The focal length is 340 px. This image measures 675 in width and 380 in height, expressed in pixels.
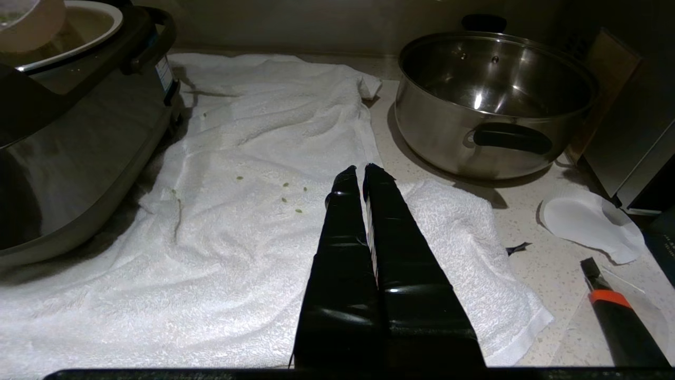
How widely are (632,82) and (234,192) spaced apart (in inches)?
19.27

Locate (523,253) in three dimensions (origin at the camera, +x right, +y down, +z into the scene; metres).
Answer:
(0.208, 0.068, 0.378)

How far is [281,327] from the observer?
0.987 feet

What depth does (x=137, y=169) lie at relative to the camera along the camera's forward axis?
0.394 metres

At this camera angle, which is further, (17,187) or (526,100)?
(526,100)

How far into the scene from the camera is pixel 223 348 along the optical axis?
0.951 feet

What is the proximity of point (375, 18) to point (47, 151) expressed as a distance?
533 millimetres

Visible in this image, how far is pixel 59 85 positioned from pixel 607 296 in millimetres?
543

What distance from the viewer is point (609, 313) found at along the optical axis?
31.4 centimetres

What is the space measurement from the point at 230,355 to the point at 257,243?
0.117 meters

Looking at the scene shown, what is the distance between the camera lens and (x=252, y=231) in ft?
1.242

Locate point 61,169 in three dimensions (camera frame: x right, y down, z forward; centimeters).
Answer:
(-24.3, -2.1, 29.4)

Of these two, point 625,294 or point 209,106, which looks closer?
point 625,294

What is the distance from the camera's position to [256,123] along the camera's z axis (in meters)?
0.512

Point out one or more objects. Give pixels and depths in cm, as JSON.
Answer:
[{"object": "white towel", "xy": [238, 211], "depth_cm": 39.7}, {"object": "small white dish", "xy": [585, 221], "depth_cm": 40.6}]

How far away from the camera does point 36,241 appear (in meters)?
0.309

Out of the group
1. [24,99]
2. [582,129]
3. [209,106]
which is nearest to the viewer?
[24,99]

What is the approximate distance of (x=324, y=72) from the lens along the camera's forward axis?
60.6 centimetres
